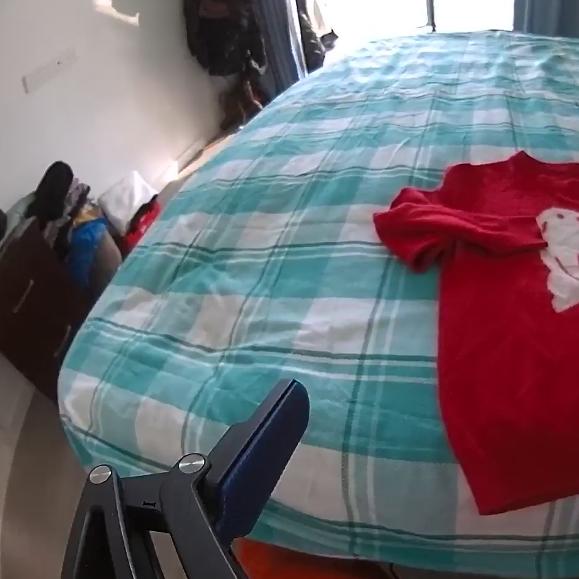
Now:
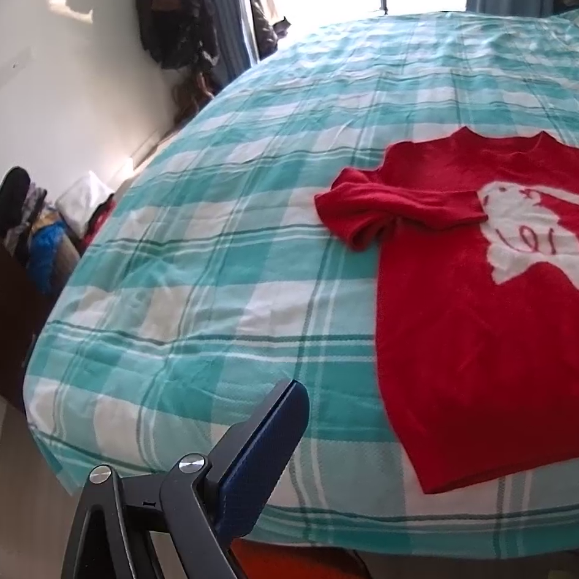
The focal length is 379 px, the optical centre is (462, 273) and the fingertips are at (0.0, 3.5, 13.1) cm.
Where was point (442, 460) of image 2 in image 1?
[499, 482]
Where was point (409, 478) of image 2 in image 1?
[464, 498]
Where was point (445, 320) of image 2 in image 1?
[506, 345]
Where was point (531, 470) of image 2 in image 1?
out of view
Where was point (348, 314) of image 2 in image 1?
[409, 334]
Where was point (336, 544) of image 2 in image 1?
[381, 558]
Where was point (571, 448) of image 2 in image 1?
out of view
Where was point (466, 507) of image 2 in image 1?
[515, 528]
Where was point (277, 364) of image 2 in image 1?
[335, 380]
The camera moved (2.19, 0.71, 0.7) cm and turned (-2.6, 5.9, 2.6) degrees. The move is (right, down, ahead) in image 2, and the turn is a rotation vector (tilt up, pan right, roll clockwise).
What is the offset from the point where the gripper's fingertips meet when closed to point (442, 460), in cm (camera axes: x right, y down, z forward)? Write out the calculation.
In image 1: (499, 482)
Lens distortion: too large to triangulate
Depth by eye ≈ 25.2 cm
Right of the camera ≈ -1.5 cm
Down from the camera ≈ 13.6 cm
Offset = (right, down, depth) - fingertips = (-1.5, 13.6, 25.2) - (0.0, 3.5, 13.1) = (-1.5, 10.1, 12.1) cm
Between the fingers? no
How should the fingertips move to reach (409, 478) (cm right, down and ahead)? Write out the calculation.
In image 1: (464, 498)
Lens distortion: too large to triangulate
Depth by eye ≈ 26.1 cm
Right of the camera ≈ -4.1 cm
Down from the camera ≈ 15.8 cm
Offset = (right, down, depth) - fingertips = (-4.1, 15.8, 26.1) - (0.0, 3.5, 13.1) = (-4.1, 12.3, 13.0) cm
Between the fingers? no
